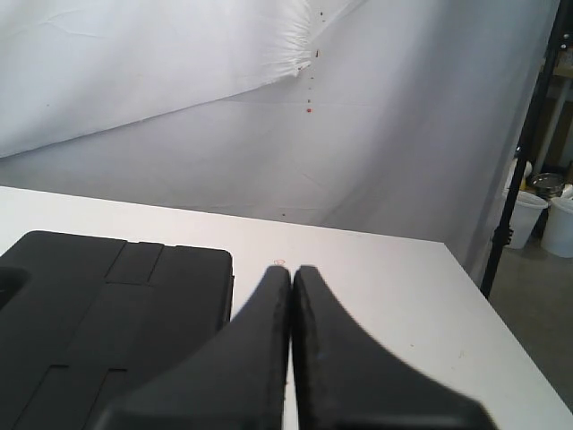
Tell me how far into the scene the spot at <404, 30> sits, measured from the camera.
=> 910 mm
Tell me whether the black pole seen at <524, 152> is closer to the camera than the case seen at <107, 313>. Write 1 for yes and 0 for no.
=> 0
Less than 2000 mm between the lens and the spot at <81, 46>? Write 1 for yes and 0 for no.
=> 1
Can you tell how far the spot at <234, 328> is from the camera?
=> 83 mm
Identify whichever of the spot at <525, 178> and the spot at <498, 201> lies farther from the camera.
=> the spot at <525, 178>
